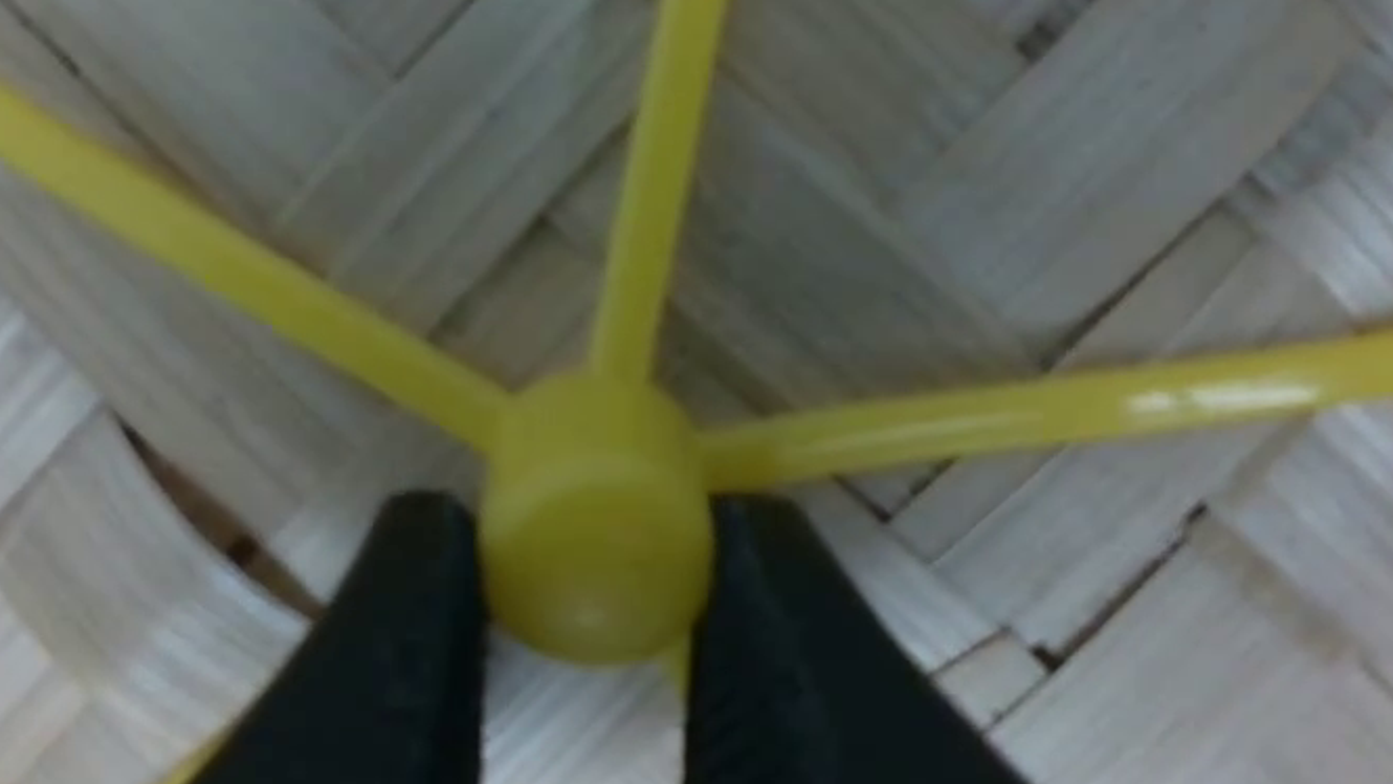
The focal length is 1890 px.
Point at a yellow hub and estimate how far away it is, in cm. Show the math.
Position in the image: (591, 535)
Edge pixels: (597, 378), (597, 663)
Size in the image = 663 − 378 = 285 px
Real size ≈ 1.7 cm
Depth = focal length × real size / size in the image = 1890 × 1.7 / 285 = 11.3 cm
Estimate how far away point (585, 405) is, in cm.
11.5
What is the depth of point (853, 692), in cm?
9.0
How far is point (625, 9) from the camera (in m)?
0.124
